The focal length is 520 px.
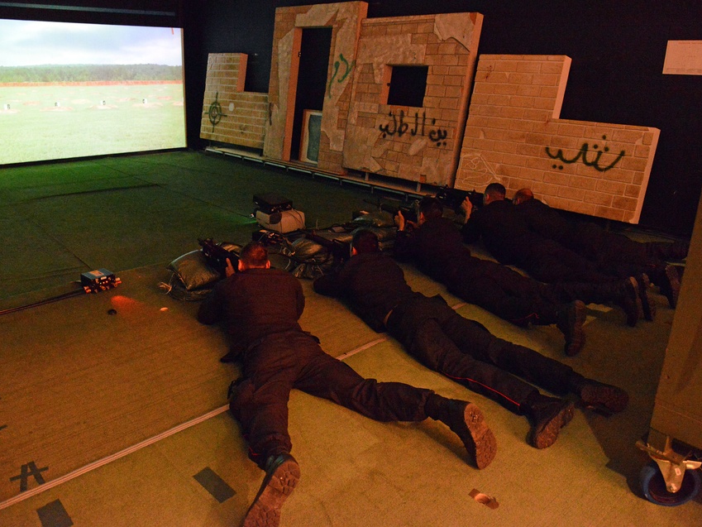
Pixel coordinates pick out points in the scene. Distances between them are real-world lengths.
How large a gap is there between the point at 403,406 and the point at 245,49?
10.8m

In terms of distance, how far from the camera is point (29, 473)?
2.51 m

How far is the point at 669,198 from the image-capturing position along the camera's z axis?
23.2 ft

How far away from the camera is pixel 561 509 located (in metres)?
2.49

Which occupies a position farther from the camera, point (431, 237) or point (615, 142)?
point (615, 142)

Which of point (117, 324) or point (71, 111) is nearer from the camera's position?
point (117, 324)

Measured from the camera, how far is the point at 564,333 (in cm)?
402

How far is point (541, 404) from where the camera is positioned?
119 inches

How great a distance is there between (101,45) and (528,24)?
8.78 meters

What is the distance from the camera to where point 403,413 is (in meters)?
2.85

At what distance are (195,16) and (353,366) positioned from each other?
11.6m

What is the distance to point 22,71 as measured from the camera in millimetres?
10319

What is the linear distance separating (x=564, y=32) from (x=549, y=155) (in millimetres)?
1727

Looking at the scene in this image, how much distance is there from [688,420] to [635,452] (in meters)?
0.61

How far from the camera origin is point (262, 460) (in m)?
2.41

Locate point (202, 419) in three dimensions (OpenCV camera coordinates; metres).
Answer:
(-0.86, 0.90, 2.98)

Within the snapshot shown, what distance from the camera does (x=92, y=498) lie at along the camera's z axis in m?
2.37

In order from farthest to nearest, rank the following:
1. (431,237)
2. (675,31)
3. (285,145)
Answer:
(285,145) > (675,31) > (431,237)

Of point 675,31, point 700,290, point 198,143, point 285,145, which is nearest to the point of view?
point 700,290

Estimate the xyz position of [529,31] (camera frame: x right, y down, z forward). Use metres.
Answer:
(2.61, -3.41, 7.75)

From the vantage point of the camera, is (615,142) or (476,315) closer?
(476,315)

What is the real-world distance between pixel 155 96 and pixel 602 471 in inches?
489

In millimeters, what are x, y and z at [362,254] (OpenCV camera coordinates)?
(89, -72, 4138)
